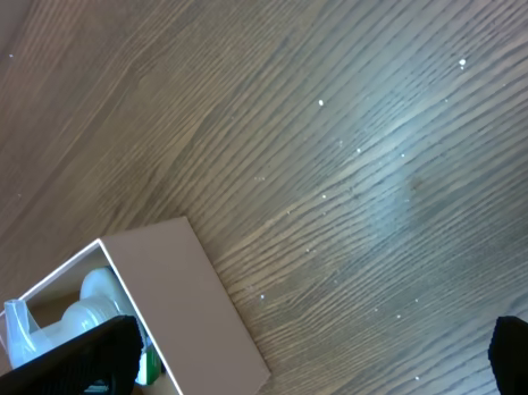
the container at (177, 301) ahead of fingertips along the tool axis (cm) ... 18.5
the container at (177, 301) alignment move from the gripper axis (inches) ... left 4.6, then down 5.6
